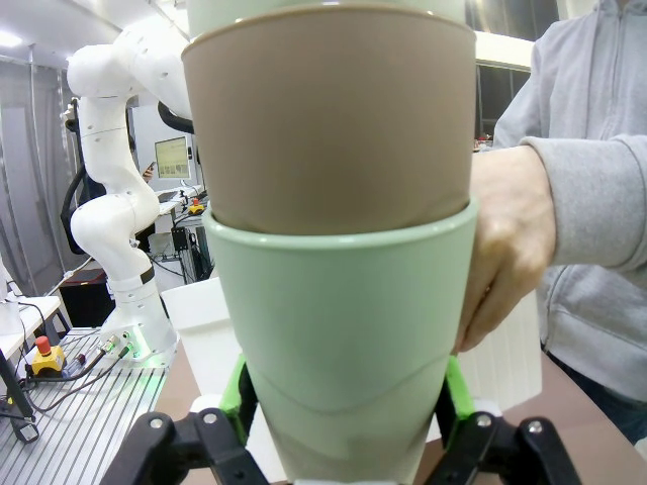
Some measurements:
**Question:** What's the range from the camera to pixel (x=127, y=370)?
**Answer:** 0.75 meters.

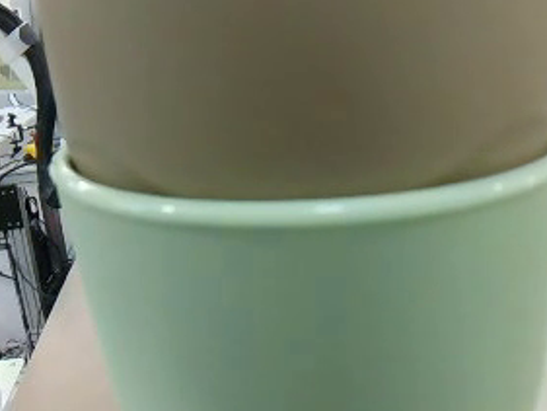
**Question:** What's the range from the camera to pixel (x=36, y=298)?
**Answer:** 2.54 meters.

